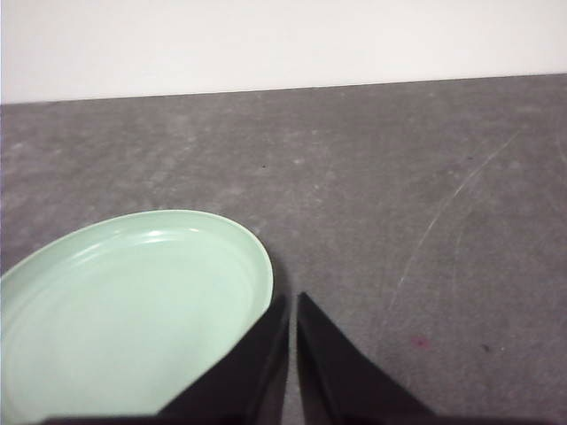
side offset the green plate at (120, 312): Left 0.121 meters.
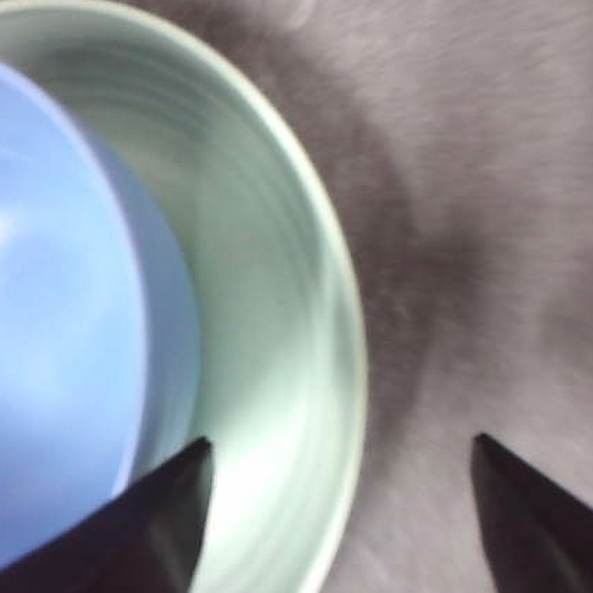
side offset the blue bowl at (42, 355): Left 0.093 meters.
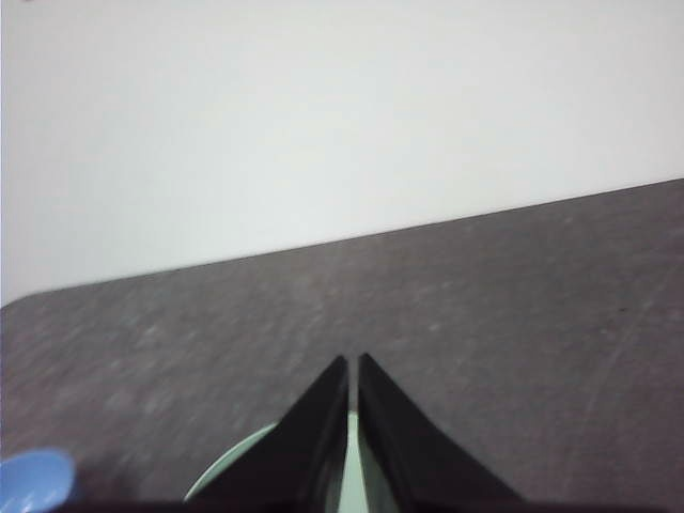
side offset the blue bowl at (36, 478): Left 0.275 meters.
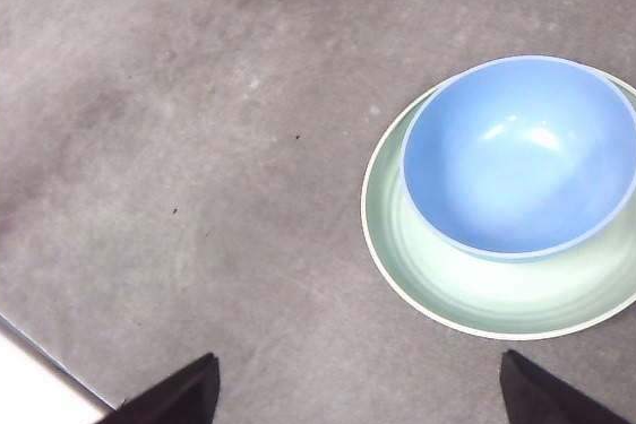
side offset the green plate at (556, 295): Right 0.120 meters.
